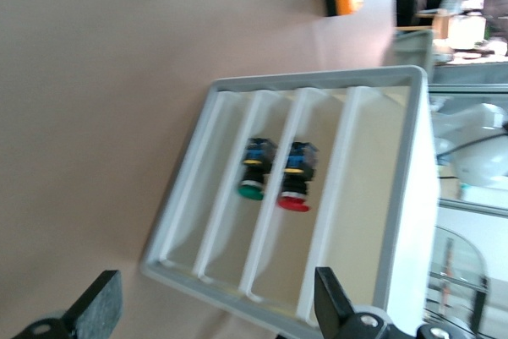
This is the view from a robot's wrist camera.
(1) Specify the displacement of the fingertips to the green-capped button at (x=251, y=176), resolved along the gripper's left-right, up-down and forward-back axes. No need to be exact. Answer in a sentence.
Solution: Move the gripper 3 centimeters right, 1 centimeter up and 25 centimeters forward.
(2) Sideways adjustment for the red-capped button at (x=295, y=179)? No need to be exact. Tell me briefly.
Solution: Looks like 7 centimeters right.
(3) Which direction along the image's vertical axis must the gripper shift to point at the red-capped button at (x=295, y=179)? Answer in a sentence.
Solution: Shift up, then it points at the red-capped button at (x=295, y=179).
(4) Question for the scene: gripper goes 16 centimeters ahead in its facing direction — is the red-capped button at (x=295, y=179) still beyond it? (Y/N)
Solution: Y.
